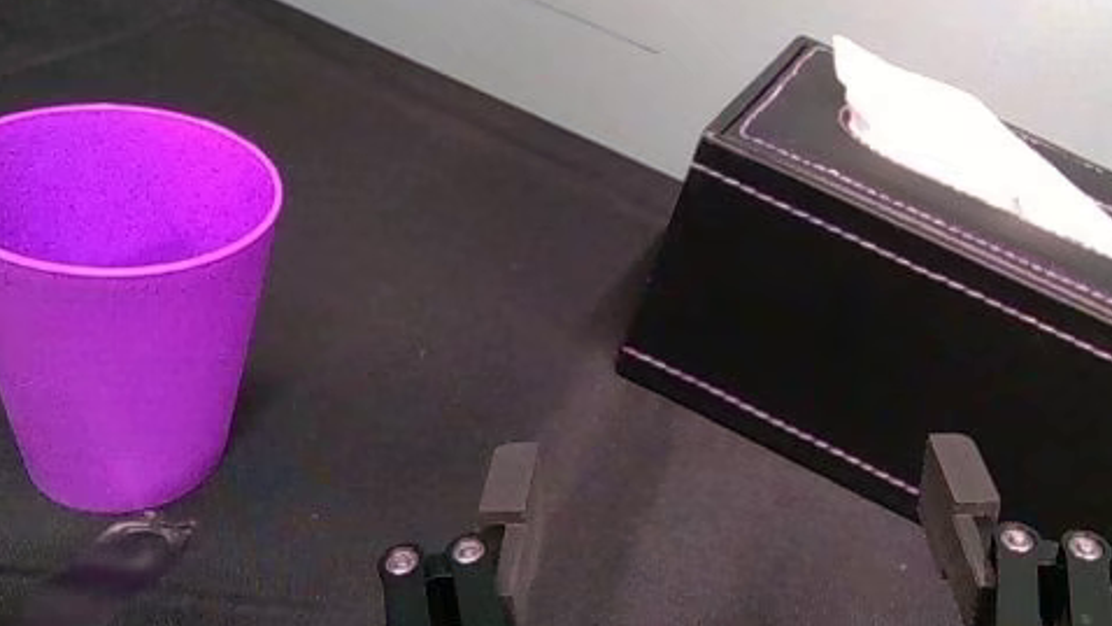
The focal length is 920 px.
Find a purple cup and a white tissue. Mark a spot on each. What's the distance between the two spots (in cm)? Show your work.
Purple cup: pixel (103, 226), depth ~ 22.2 cm
White tissue: pixel (922, 122), depth ~ 29.5 cm
Difference in the image plane ~ 22.3 cm
Depth difference = 29.5 - 22.2 = 7.3 cm
Distance = sqrt(difference in the image plane**2 + depth difference**2) = sqrt(22.3**2 + 7.3**2) = 23.5 cm
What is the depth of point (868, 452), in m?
0.294
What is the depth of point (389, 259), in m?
0.327
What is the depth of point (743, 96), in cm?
29.3
